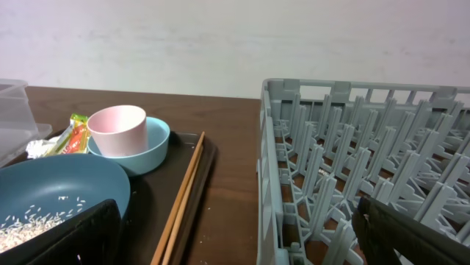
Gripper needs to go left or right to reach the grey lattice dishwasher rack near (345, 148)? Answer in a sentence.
I'd say right.

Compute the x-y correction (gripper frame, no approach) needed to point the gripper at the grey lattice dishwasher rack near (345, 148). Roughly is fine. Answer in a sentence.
You'd move 0.15 meters to the right and 0.09 meters down.

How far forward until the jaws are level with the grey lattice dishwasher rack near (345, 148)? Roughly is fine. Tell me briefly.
Still 0.22 meters.

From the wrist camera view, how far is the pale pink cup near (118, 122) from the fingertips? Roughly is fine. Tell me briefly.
approx 0.31 meters

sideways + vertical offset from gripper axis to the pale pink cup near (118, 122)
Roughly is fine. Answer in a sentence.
The alignment correction needed for the pale pink cup near (118, 122) in the gripper frame is 0.17 meters to the left and 0.06 meters down.

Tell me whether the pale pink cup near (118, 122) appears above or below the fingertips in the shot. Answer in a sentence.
The pale pink cup near (118, 122) appears above the fingertips in the shot.

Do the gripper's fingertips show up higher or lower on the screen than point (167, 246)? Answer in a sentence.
In the image, the gripper's fingertips appear higher than point (167, 246).

